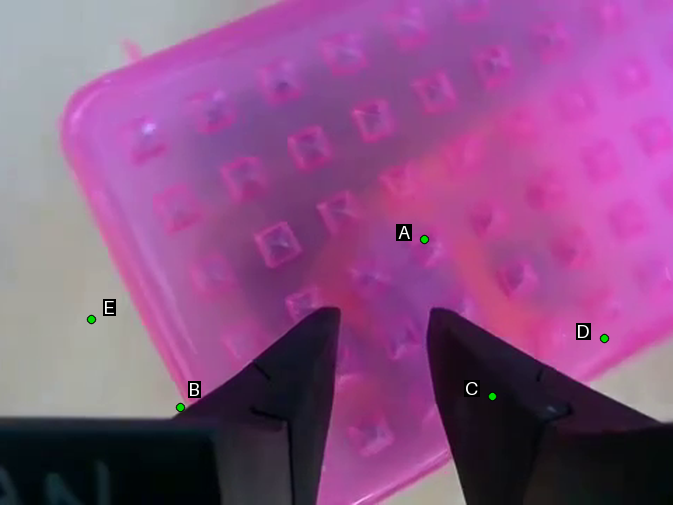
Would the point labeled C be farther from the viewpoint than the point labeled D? Nope
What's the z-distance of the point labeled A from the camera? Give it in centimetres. 14.9 cm
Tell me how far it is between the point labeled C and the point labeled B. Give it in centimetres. 11.4 cm
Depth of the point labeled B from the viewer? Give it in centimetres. 15.0 cm
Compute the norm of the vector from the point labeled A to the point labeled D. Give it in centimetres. 7.3 cm
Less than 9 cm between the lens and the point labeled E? Nope
